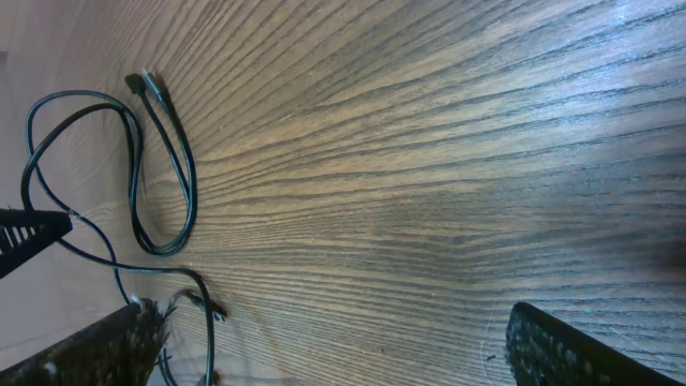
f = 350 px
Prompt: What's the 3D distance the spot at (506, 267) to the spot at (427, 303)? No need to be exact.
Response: 4 cm

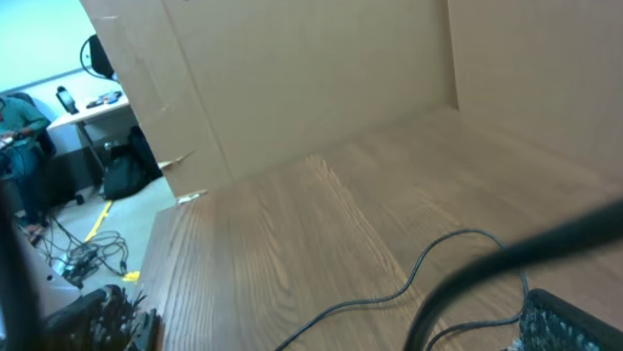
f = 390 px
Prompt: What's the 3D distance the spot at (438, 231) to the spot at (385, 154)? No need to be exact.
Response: 33 cm

